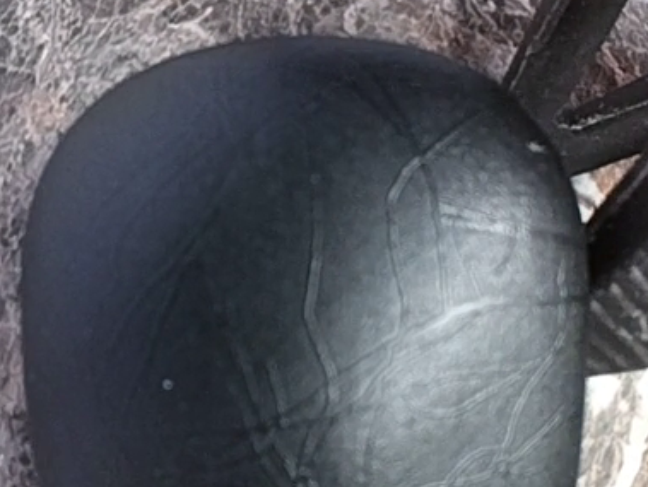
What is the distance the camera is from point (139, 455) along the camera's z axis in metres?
0.048

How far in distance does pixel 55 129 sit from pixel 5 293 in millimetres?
32

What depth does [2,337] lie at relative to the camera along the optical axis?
95 millimetres

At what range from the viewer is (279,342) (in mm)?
49

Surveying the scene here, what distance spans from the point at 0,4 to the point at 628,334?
125mm

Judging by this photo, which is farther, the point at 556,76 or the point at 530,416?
the point at 556,76

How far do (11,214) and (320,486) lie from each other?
0.081 m

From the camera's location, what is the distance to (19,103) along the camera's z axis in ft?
0.327

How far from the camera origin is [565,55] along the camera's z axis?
8.9 centimetres

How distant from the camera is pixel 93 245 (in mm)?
51

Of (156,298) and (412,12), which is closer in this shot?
(156,298)

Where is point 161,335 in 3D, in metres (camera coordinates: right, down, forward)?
(-0.014, 0.008, 0.049)

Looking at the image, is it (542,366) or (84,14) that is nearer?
(542,366)

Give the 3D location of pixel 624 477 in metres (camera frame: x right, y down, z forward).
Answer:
(0.066, 0.050, 0.110)

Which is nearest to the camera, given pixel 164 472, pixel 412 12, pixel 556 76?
pixel 164 472

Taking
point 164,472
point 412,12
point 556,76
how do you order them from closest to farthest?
point 164,472 → point 556,76 → point 412,12

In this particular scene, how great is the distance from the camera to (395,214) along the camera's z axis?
0.169 ft

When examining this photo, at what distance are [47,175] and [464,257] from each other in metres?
0.042

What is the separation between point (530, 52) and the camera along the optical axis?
3.56 inches

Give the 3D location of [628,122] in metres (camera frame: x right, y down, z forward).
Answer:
(0.056, -0.023, 0.097)

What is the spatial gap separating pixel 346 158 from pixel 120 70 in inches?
2.73

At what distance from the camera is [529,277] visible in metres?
0.053
